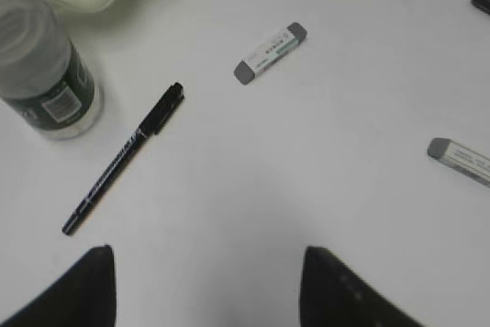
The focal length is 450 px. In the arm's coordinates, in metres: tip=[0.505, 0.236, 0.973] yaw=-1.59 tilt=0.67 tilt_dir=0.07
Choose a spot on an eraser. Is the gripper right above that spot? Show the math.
Eraser: pixel (284, 41)
Spot straight below the gripper: (220, 288)
Error right in the picture ≈ 0.052 m
Error up in the picture ≈ 0.189 m
Picture right, in the arm's axes = (cos(yaw), sin(yaw)) = (cos(-1.59), sin(-1.59)) = (-0.019, -1.000)
Picture up, in the arm's axes = (-sin(yaw), cos(yaw)) = (1.000, -0.019)
Move = error right * picture right + error up * picture up = 0.052 * (-0.019, -1.000) + 0.189 * (1.000, -0.019) = (0.188, -0.056) m
Goal = tip + move = (0.505, 0.236) + (0.188, -0.056) = (0.693, 0.180) m
Length of the move = sqrt(0.188^2 + (-0.056)^2) = 0.196 m
Lined up (within 0.02 m)? 0.196 >= 0.02, so no
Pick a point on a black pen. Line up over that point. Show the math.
Black pen: pixel (161, 114)
Spot straight below the gripper: (220, 288)
Error right in the picture ≈ -0.045 m
Error up in the picture ≈ 0.129 m
Picture right, in the arm's axes = (cos(yaw), sin(yaw)) = (cos(-1.59), sin(-1.59)) = (-0.019, -1.000)
Picture up, in the arm's axes = (-sin(yaw), cos(yaw)) = (1.000, -0.019)
Move = error right * picture right + error up * picture up = -0.045 * (-0.019, -1.000) + 0.129 * (1.000, -0.019) = (0.130, 0.043) m
Goal = tip + move = (0.505, 0.236) + (0.130, 0.043) = (0.635, 0.279) m
Length of the move = sqrt(0.130^2 + 0.043^2) = 0.137 m
Lined up before moving (within 0.02 m)? 0.137 >= 0.02, so no
